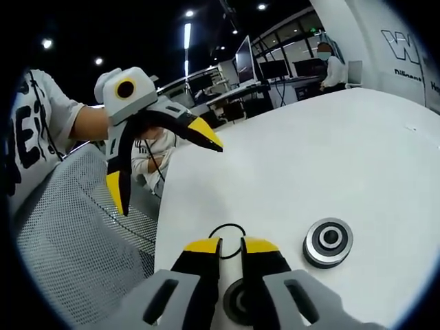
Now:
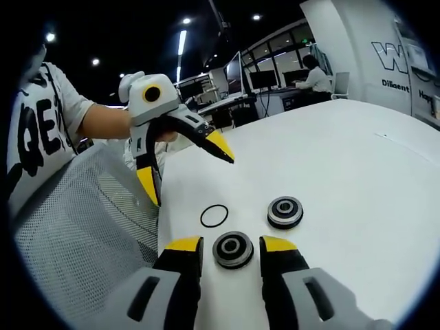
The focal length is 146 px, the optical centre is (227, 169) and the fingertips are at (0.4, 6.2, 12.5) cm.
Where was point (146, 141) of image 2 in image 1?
[119, 142]
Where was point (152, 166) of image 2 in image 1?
[121, 170]
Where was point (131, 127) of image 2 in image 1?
[109, 127]
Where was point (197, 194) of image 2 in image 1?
[196, 197]
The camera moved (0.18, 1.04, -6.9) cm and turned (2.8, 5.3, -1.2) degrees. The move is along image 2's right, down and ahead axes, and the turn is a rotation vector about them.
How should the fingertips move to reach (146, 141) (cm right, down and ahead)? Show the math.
Same point in image 1: (119, 142)
Lens distortion: too large to triangulate
Depth by eye ≈ 17.1 cm
Right of the camera ≈ -10.8 cm
Down from the camera ≈ -3.6 cm
From the fingertips = (right, down, depth) − fingertips = (-10.8, -3.6, 17.1) − (0.4, 6.2, 12.5) = (-11.2, -9.8, 4.6) cm
Would closing now pinch that exact spot? no
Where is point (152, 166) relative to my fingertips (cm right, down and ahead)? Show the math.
Same point in image 1: (121, 170)
Lens distortion: too large to triangulate
Depth by eye ≈ 15.5 cm
Right of the camera ≈ -8.8 cm
Down from the camera ≈ -0.3 cm
From the fingertips = (right, down, depth) − fingertips = (-8.8, -0.3, 15.5) − (0.4, 6.2, 12.5) = (-9.2, -6.5, 3.0) cm
Would closing now pinch that exact spot? no
